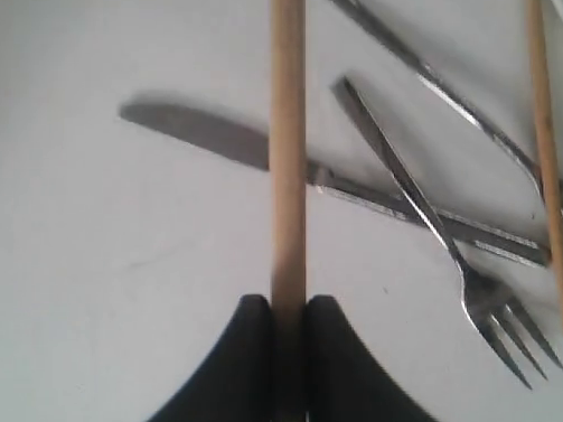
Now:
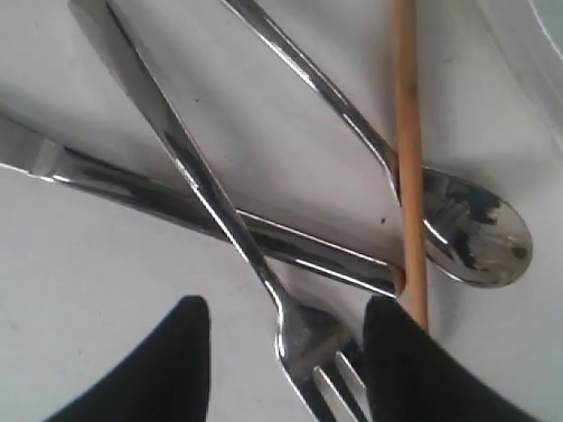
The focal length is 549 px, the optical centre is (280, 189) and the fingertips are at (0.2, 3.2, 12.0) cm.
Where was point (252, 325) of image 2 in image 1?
[444, 285]
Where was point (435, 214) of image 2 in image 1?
out of view
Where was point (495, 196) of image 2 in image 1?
out of view
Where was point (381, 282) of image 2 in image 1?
[534, 257]
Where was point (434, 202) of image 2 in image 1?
out of view
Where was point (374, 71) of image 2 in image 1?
[520, 113]
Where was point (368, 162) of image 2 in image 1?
[519, 175]
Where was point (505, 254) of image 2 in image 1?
out of view
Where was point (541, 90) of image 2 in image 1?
out of view
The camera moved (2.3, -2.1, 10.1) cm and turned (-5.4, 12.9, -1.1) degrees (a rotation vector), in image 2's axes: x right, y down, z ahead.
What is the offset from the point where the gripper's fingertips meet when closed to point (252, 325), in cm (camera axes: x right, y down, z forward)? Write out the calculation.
Match in image 1: (444, 285)
Lens distortion: small
With the camera's turn undone = (444, 285) rotated by (5.4, -12.9, 1.1) degrees = (313, 231)
Disparity in y = 231 - 325 = -94 px
Pixels from centre = 231 - 189 = 42 px
Depth = (focal length * move down - pixels from centre * move ahead) / disparity = (549 * (-2.1) - 42 * 10.1) / (-94) = (-1152.9 - 424.2) / (-94) = -1577.1 / (-94) = 16.8 cm
Right of the camera = (x - centre x) * depth / focal length = (252 - 280) * 16.8 / 549 = -0.9 cm
Down from the camera = (y - centre y) * depth / focal length = (325 - 189) * 16.8 / 549 = 4.2 cm
From the fingertips = (right, down, depth) - fingertips = (-0.9, 4.2, 16.8) - (0.2, 3.2, 12.0) = (-1.1, 1.0, 4.8) cm
Between the fingers? no
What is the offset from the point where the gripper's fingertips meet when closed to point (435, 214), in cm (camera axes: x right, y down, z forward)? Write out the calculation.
Match in image 1: out of view, so can't triangulate
Depth: about 15.7 cm
Right of the camera = (x - centre x) * depth / focal length = (435 - 280) * 15.7 / 549 = 4.4 cm
Down from the camera = (y - centre y) * depth / focal length = (214 - 189) * 15.7 / 549 = 0.7 cm
From the fingertips = (right, down, depth) - fingertips = (4.4, 0.7, 15.7) - (0.2, 3.2, 12.0) = (4.2, -2.5, 3.7) cm
Between the fingers? no
